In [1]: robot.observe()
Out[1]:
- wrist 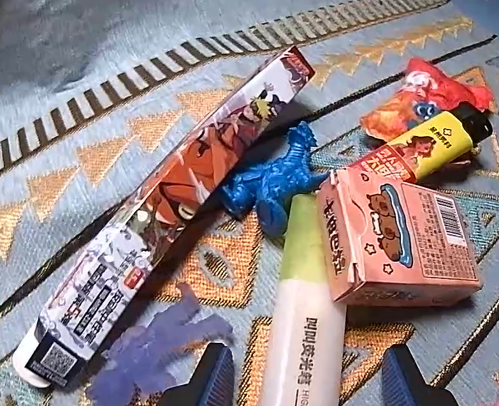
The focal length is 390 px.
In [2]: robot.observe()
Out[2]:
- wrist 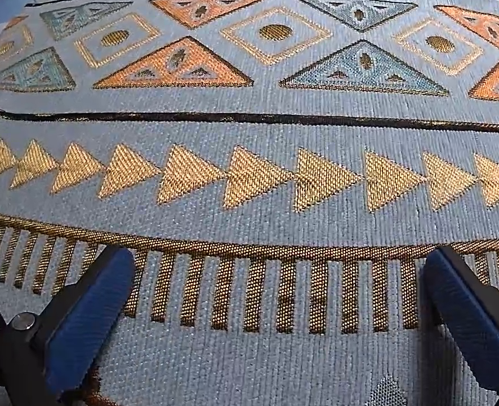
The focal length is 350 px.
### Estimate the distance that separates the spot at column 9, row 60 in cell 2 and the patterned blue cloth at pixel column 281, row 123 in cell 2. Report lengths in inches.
7.4 inches

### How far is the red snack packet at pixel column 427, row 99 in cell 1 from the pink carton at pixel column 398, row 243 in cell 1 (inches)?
3.9 inches

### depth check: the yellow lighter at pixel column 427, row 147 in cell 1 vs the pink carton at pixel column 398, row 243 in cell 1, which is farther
The yellow lighter

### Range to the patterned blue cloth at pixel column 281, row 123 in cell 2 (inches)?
5.5 inches

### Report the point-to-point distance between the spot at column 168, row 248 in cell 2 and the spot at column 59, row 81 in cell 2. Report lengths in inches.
4.8 inches

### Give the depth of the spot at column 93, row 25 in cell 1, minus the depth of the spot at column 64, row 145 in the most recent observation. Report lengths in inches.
1.6 inches

